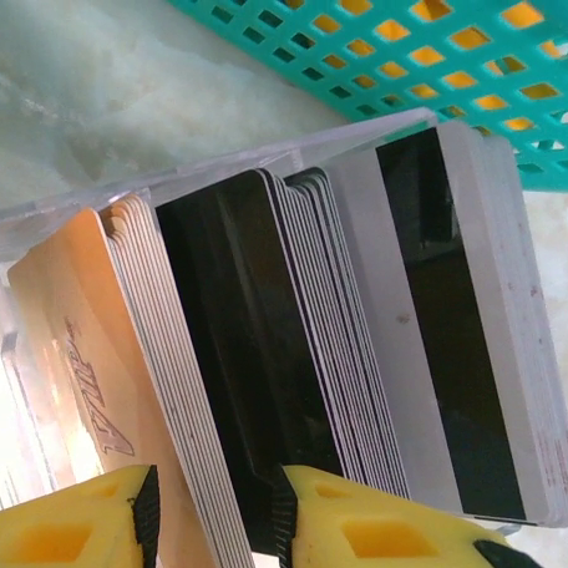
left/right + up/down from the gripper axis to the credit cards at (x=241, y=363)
right 0.005 m, up 0.019 m
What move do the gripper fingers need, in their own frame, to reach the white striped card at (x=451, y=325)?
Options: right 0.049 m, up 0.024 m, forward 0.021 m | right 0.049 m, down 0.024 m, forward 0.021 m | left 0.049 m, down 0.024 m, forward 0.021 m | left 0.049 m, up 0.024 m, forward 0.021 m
right 0.049 m, up 0.024 m, forward 0.021 m
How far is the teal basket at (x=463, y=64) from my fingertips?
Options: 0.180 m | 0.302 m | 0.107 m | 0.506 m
0.107 m
